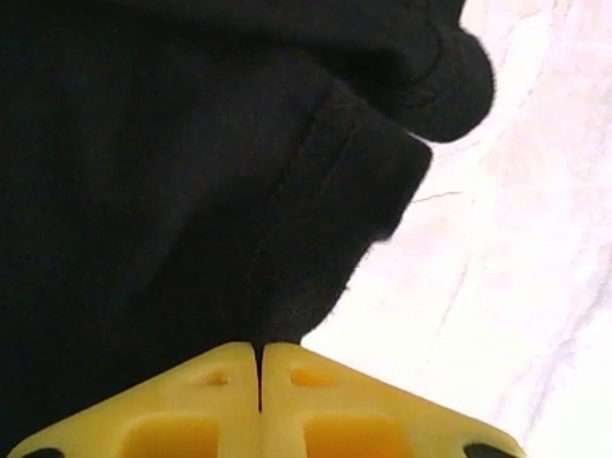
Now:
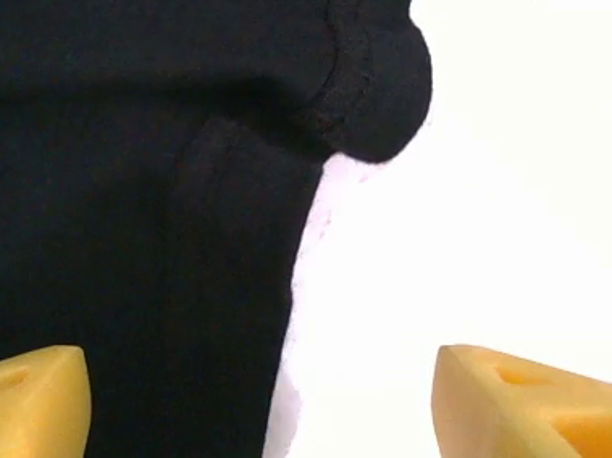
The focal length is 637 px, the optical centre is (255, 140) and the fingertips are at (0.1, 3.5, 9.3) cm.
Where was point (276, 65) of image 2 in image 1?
[405, 45]
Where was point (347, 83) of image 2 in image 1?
[446, 70]
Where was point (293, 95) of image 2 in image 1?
[404, 72]
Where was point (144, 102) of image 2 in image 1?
[291, 51]
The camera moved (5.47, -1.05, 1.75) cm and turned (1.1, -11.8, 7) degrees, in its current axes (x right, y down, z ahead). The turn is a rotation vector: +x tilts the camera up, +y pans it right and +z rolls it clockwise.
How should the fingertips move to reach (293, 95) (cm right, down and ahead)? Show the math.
In image 1: (404, 72)
Lens distortion: small
With the camera's turn undone = (404, 72) rotated by (-1.1, 11.8, -7) degrees = (541, 53)
Disparity in x = 541 - 293 = 248 px
Pixels from centre = 541 - 255 = 286 px
Depth = (focal length * move right - pixels from centre * move ahead) / disparity = (637 * 5.47 - 286 * 1.75) / 248 = (3484.39 - 500.5) / 248 = 2983.89 / 248 = 12.0 cm
Right of the camera = (x - centre x) * depth / focal length = (293 - 255) * 12.0 / 637 = 0.7 cm
Down from the camera = (y - centre y) * depth / focal length = (95 - 140) * 12.0 / 637 = -0.8 cm
From the fingertips = (right, down, depth) - fingertips = (0.7, -0.8, 12.0) - (0.1, 3.5, 9.3) = (0.6, -4.3, 2.7) cm
Would the fingertips close on that exact spot? no
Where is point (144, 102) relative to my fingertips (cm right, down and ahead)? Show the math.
In image 1: (291, 51)
Lens distortion: small
With the camera's turn undone = (291, 51) rotated by (-1.1, 11.8, -7) degrees = (415, 49)
Disparity in x = 415 - 144 = 271 px
Pixels from centre = 415 - 255 = 160 px
Depth = (focal length * move right - pixels from centre * move ahead) / disparity = (637 * 5.47 - 160 * 1.75) / 271 = (3484.39 - 280) / 271 = 3204.39 / 271 = 11.8 cm
Right of the camera = (x - centre x) * depth / focal length = (144 - 255) * 11.8 / 637 = -2.1 cm
Down from the camera = (y - centre y) * depth / focal length = (102 - 140) * 11.8 / 637 = -0.7 cm
From the fingertips = (right, down, depth) - fingertips = (-2.1, -0.7, 11.8) - (0.1, 3.5, 9.3) = (-2.2, -4.2, 2.5) cm
Would the fingertips close on that exact spot? no
